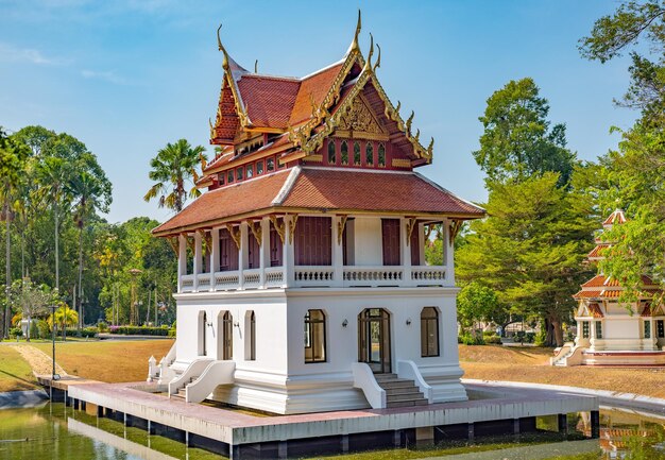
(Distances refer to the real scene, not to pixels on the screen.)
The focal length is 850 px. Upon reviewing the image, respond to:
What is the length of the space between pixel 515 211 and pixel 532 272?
12.6 feet

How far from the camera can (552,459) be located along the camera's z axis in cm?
2159

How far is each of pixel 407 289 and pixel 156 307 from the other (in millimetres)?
53112

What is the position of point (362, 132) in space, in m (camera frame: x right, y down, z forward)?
(0.99, -3.18, 27.75)

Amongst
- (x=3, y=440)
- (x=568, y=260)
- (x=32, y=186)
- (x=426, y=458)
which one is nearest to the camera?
(x=426, y=458)

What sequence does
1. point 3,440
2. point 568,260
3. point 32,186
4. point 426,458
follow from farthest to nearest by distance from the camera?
point 32,186
point 568,260
point 3,440
point 426,458

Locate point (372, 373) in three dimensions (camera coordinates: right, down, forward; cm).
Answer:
(116, 417, 2480)

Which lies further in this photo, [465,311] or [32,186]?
[32,186]

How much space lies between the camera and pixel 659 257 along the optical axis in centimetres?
2914

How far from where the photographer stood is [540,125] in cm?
6303

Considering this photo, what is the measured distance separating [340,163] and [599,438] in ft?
37.6

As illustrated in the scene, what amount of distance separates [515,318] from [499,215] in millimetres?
21206

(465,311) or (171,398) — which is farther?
(465,311)

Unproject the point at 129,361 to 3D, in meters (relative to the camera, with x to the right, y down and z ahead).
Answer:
(-10.10, 6.54, 42.31)

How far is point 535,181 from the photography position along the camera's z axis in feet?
169

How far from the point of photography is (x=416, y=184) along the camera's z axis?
28.1 metres

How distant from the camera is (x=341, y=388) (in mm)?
25047

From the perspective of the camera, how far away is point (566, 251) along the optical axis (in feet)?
159

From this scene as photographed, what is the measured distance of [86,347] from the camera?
4522 centimetres

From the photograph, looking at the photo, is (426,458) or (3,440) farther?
(3,440)

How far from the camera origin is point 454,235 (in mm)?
27938

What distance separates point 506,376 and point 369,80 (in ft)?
56.7

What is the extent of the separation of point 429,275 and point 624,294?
9042mm
